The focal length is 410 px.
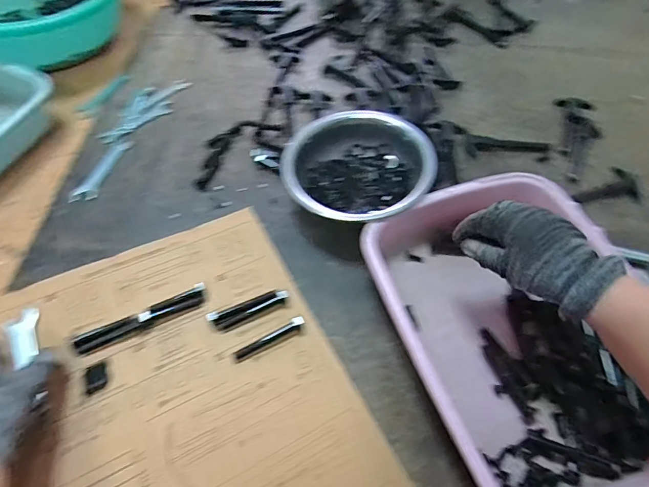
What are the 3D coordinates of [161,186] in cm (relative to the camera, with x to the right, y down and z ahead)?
(-21.4, -7.4, 53.6)

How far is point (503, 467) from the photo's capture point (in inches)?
14.25

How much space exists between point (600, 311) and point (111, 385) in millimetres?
422

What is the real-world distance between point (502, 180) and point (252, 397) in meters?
0.350

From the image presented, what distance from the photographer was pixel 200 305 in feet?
1.432

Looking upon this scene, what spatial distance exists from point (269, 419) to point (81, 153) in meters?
0.441

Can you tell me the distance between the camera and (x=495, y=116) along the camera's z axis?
2.196ft

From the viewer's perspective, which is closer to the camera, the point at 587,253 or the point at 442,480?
the point at 587,253

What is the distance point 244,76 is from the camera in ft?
2.247

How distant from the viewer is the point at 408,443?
0.374m

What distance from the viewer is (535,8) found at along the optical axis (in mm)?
949

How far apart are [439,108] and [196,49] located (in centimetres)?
43.1

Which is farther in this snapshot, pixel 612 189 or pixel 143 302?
pixel 612 189

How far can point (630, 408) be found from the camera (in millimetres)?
371

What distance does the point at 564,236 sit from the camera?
12.45 inches

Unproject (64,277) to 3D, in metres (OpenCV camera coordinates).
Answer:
(-0.288, 0.038, 0.452)

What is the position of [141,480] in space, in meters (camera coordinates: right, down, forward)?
(-0.156, 0.201, 0.346)

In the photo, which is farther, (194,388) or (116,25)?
(116,25)

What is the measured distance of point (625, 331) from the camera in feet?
0.939

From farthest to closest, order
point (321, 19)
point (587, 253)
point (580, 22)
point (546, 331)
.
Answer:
point (580, 22) → point (321, 19) → point (546, 331) → point (587, 253)

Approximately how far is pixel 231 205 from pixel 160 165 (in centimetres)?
12.2

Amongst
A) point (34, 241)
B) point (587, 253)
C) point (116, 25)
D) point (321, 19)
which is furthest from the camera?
point (321, 19)

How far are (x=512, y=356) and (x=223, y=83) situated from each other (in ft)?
1.896
